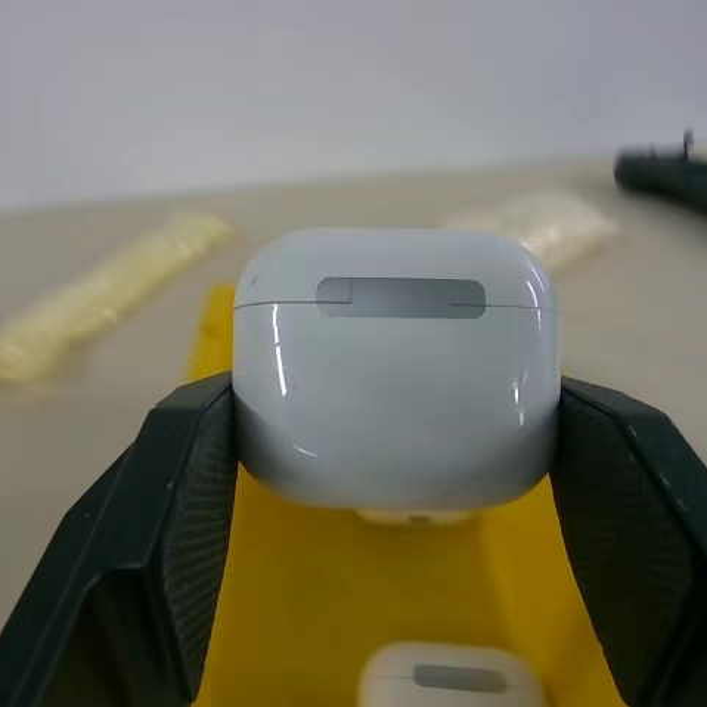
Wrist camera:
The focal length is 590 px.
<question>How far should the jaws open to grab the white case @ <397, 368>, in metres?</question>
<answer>0.050 metres.</answer>
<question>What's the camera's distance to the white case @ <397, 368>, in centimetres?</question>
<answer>8.6 centimetres.</answer>
